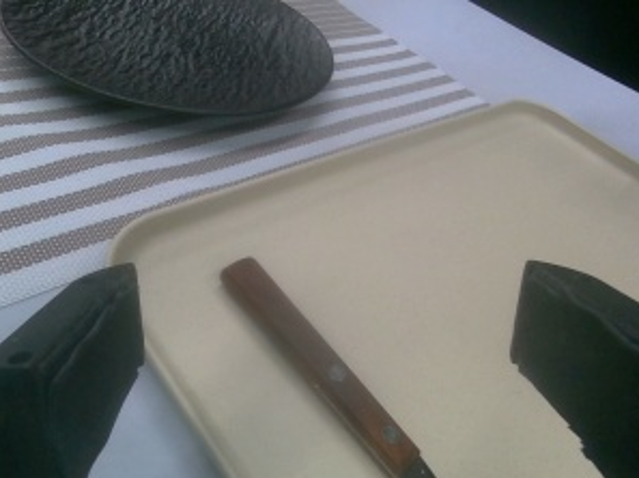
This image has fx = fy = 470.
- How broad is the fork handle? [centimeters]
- 1.4 centimeters
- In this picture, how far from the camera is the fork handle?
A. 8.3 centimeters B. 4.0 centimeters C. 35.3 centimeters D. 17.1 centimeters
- D. 17.1 centimeters
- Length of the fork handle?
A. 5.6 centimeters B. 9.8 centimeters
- B. 9.8 centimeters
